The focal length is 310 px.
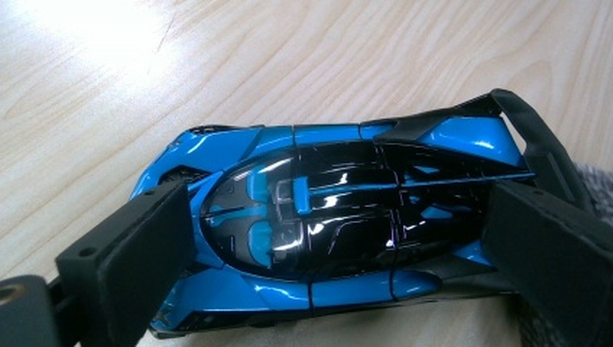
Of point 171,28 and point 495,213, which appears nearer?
point 495,213

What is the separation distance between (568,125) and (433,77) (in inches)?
2.66

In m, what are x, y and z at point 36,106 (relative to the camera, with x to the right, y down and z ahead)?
(-0.122, -0.030, 0.141)

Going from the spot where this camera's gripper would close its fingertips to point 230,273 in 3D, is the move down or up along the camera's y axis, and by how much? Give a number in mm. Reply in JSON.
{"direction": "down", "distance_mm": 22}

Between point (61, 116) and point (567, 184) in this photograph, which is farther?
point (61, 116)

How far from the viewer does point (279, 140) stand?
0.107 meters

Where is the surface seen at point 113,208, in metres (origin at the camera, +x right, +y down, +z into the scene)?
(-0.075, 0.014, 0.121)

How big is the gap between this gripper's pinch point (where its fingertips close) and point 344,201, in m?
0.025

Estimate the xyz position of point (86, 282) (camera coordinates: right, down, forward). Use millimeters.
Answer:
(-37, 19, 53)

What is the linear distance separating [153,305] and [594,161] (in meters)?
0.182

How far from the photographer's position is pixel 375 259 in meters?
0.087

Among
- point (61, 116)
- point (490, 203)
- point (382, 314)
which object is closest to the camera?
point (490, 203)

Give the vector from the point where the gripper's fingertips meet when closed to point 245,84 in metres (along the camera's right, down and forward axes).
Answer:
(-0.040, -0.050, 0.040)

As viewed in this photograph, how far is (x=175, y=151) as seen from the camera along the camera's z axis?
10.5 centimetres

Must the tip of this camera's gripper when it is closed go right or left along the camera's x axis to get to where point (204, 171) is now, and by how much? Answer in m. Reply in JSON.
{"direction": "left", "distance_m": 0.044}

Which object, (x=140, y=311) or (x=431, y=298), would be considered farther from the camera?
(x=431, y=298)

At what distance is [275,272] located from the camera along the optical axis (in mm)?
88

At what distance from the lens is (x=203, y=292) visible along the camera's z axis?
82 mm

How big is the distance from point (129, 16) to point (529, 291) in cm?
21.1

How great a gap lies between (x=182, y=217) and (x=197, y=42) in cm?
11.9

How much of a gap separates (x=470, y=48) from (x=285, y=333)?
0.555 feet

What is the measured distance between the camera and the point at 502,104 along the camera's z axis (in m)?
0.107

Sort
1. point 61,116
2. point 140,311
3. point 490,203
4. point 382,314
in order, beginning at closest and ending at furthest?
point 140,311, point 490,203, point 382,314, point 61,116

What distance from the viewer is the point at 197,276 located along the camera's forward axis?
82mm

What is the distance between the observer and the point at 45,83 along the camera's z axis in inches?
5.81

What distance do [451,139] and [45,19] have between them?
21.0 centimetres

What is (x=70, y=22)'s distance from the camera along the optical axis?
166 mm
